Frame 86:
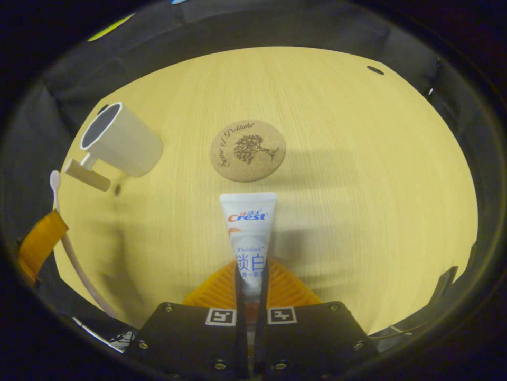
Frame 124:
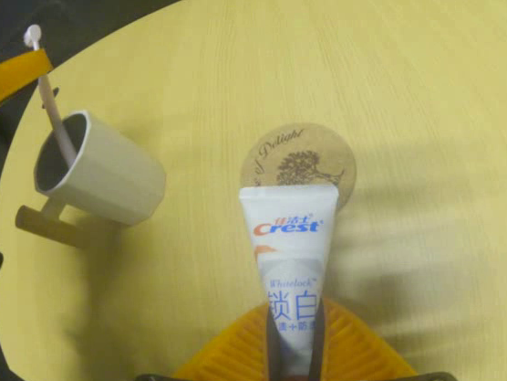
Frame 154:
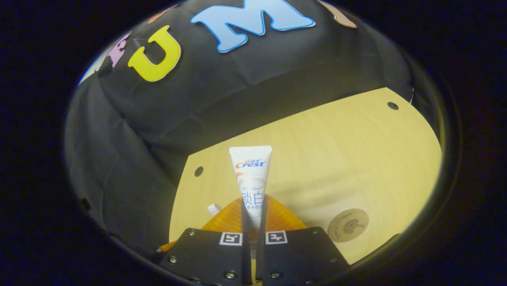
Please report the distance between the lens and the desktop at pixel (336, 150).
30 cm or so.
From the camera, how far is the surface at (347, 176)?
Close to 24 cm.
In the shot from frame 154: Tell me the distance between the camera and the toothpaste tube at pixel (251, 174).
Roughly 13 cm.
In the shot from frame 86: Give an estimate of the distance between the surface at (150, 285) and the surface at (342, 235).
22 cm or so.
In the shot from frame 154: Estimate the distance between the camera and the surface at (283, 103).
It's about 46 cm away.
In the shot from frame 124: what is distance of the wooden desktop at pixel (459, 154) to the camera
Somewhere near 18 cm.
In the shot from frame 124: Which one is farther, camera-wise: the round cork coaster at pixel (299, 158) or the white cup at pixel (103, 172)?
Probably the round cork coaster.
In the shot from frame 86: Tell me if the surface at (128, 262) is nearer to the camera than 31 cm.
yes
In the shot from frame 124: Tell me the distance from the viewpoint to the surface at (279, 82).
Depth: 26 cm.
